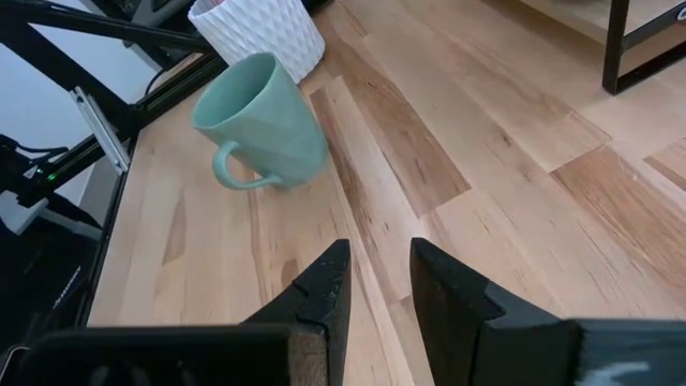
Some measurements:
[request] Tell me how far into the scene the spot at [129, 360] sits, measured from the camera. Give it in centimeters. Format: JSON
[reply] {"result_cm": 3.6}
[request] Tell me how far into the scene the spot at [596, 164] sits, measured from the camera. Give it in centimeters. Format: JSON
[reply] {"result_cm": 21.4}
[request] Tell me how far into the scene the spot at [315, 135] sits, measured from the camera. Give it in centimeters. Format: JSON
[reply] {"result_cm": 31.9}
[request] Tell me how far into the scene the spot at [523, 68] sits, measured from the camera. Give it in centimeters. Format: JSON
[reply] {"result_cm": 28.5}
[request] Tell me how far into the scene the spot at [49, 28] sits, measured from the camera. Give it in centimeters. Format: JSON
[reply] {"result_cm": 51.0}
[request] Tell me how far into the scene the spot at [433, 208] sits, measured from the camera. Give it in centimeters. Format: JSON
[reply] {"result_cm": 25.1}
